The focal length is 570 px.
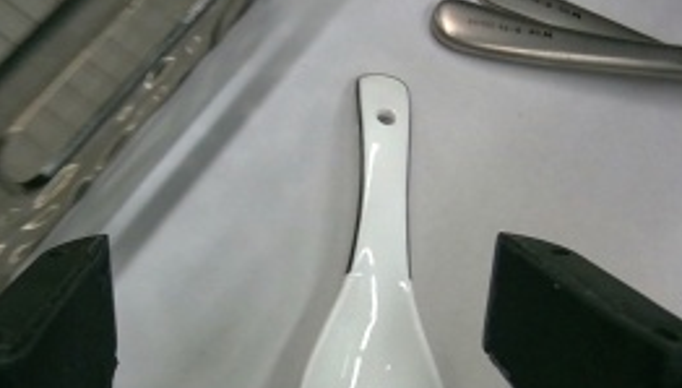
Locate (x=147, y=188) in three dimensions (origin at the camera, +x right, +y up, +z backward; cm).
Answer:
(-6.0, 0.2, -16.8)

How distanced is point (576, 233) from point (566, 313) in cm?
11.9

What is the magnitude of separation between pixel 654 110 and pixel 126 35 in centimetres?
18.3

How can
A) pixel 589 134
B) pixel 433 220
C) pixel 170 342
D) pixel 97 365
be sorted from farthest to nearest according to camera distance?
pixel 589 134, pixel 433 220, pixel 170 342, pixel 97 365

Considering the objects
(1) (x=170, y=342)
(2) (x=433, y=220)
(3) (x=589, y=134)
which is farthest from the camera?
(3) (x=589, y=134)

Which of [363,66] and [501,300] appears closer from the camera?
[501,300]

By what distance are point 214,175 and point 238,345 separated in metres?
0.053

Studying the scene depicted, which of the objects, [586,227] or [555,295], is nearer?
[555,295]

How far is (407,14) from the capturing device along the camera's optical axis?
20.8cm

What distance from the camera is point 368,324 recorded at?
16.9 cm

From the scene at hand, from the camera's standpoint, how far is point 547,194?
198 millimetres

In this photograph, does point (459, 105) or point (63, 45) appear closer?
point (63, 45)

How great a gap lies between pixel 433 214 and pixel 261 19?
0.087 meters

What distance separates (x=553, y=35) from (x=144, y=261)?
6.20 inches

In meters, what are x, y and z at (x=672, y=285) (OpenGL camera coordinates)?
(0.106, -0.030, -0.198)

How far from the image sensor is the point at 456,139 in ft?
0.646

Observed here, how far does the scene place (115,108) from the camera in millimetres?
143

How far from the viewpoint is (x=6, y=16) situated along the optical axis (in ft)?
0.568

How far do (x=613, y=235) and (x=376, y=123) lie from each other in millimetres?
86

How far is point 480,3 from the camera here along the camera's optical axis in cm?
20.9

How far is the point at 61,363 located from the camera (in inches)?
2.74

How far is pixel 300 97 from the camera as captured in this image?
18.9 cm

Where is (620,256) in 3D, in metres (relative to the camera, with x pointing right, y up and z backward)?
(0.090, -0.021, -0.197)
